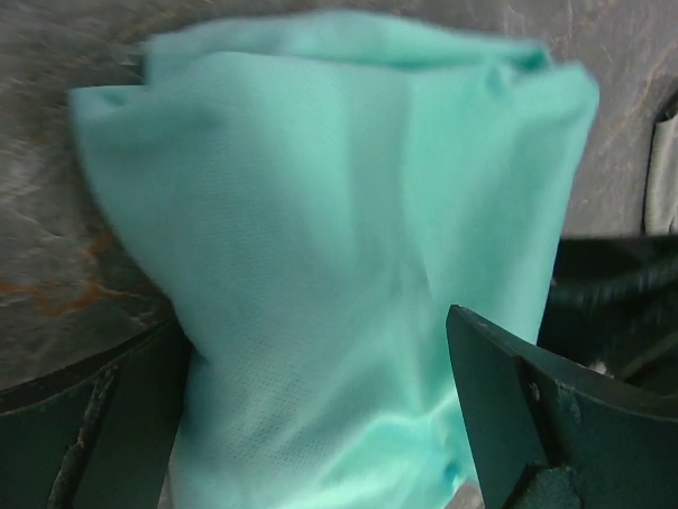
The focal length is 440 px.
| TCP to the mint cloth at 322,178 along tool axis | 3 cm |
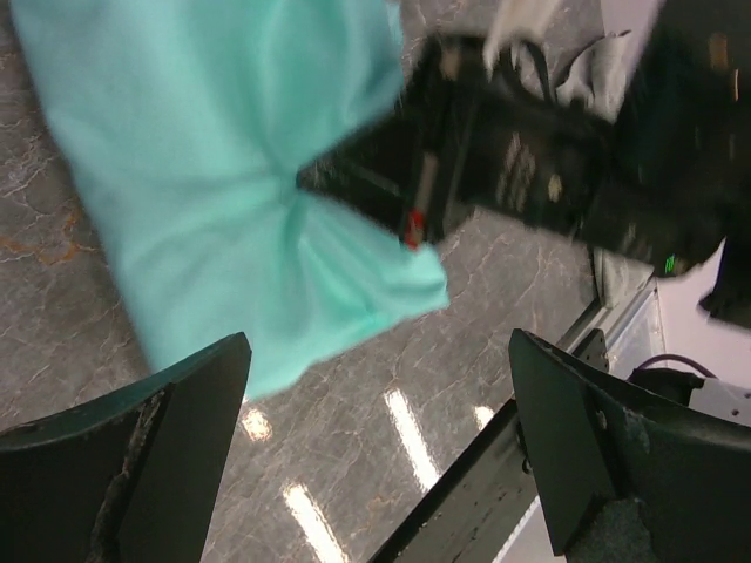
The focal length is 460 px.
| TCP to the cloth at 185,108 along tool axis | 12 cm |
